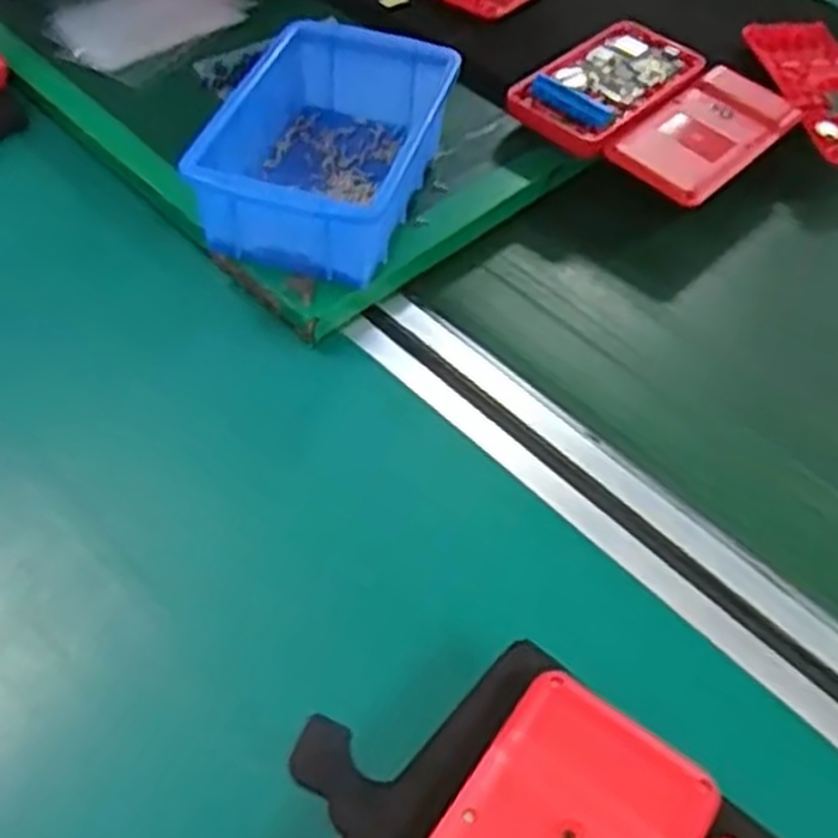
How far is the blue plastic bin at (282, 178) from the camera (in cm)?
48.5
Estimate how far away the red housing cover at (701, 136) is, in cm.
53.8
